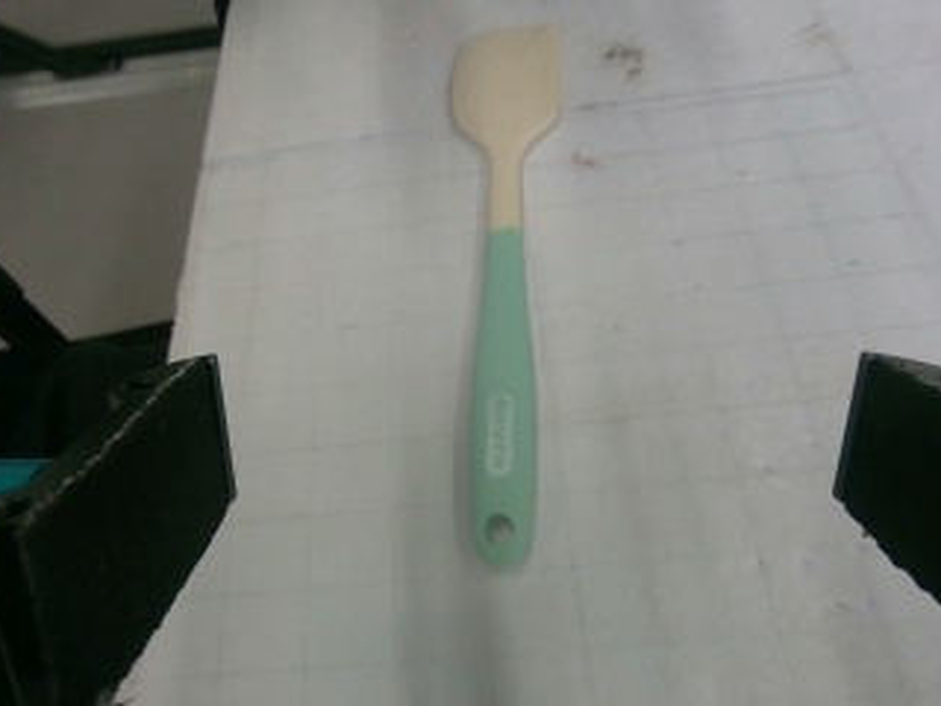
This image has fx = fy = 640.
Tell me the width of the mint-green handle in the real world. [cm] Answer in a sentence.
The estimated width of the mint-green handle is 1.7 cm.
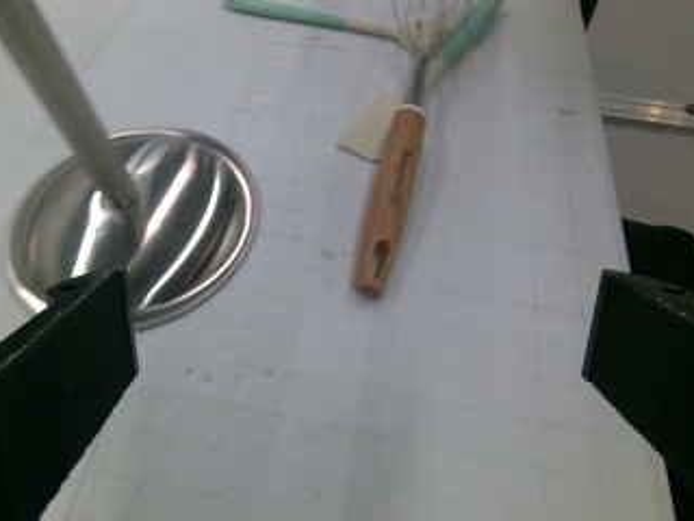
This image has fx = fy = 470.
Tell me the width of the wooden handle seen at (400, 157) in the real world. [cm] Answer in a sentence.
The estimated width of the wooden handle seen at (400, 157) is 2.1 cm.
